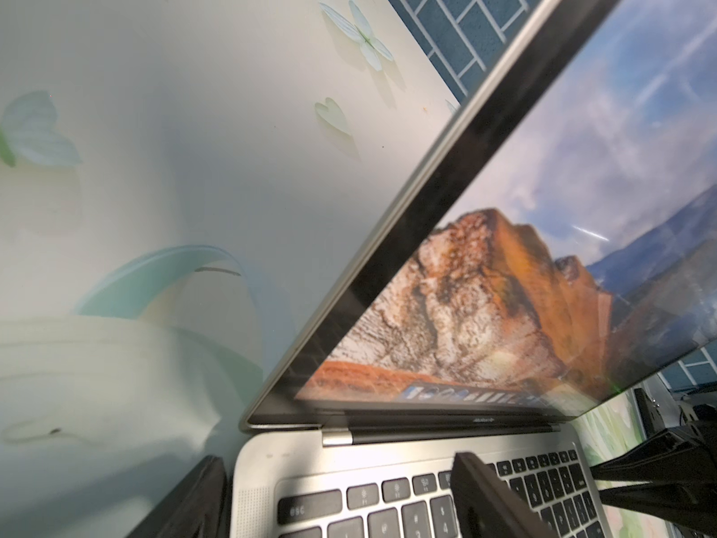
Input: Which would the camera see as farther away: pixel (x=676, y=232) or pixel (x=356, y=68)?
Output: Pixel (x=356, y=68) is more distant.
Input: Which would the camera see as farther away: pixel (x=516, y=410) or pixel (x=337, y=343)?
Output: Pixel (x=516, y=410) is more distant.
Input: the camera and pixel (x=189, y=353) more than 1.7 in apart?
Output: Yes.
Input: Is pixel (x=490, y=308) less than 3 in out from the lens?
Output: No.
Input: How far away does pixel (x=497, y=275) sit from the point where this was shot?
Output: I'd estimate 3.3 in.
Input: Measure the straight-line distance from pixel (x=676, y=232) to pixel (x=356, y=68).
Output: I get 10.6 in.
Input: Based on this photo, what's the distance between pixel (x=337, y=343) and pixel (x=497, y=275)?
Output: Just about 1.8 in.
